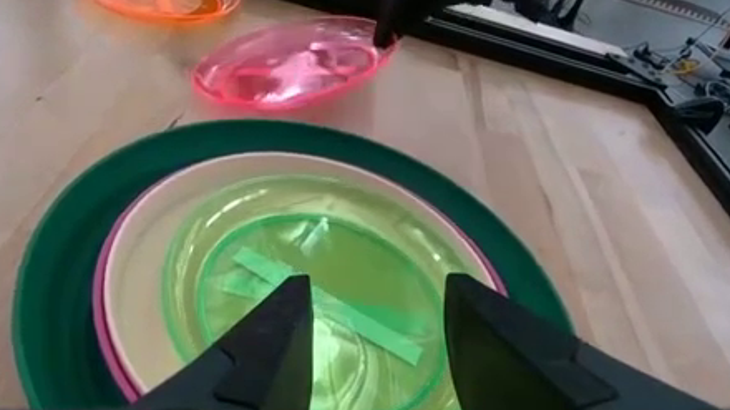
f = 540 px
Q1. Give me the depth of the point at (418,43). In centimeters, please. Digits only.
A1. 61.4

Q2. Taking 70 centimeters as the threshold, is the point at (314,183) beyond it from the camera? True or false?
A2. false

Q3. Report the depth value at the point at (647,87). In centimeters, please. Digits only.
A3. 65.8

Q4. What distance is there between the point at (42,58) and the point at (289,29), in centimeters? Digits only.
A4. 22.5

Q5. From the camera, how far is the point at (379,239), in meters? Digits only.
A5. 0.296

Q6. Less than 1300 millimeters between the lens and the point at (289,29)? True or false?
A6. true

